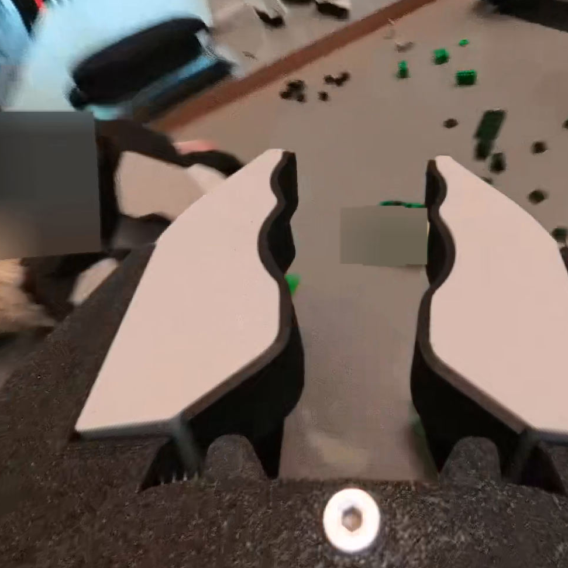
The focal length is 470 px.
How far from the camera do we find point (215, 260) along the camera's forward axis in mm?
92

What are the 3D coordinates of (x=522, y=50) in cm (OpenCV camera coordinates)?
(21.7, -21.4, 36.8)

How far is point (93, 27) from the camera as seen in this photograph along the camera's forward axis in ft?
3.194

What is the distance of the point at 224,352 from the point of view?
0.077 metres

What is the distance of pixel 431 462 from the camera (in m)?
0.210

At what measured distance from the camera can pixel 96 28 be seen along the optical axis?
3.108ft

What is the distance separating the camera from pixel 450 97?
36.4 centimetres

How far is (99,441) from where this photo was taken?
0.070 m

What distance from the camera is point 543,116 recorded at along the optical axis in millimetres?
307

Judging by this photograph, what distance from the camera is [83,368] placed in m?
0.078
